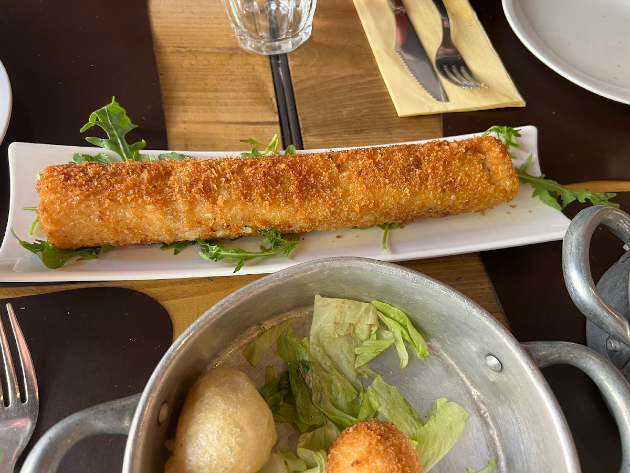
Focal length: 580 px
What's the camera depth reading for the fried breaded log at x=268, y=193 in mm?
331
how far is the fried breaded log at x=268, y=193 from the green salad leaf at x=340, y=366 in real life
(in mm)
118
Checking: how far is the arugula leaf at x=544, y=184 from my camera right now in mm?
364
Estimate depth: the green salad leaf at x=340, y=366. (in mm)
255
In terms of distance to the camera, which is greater: point x=489, y=176 or the fork tine at x=24, y=357?
point x=489, y=176
If I drew a straight line from the arugula leaf at x=544, y=184 to the fork tine at x=24, y=357, how long would it be in mm?
312
Could you estimate how far point x=404, y=100 is from the camera in mm?
398
Find the distance between point x=28, y=9 and the camera. (in mm)
415
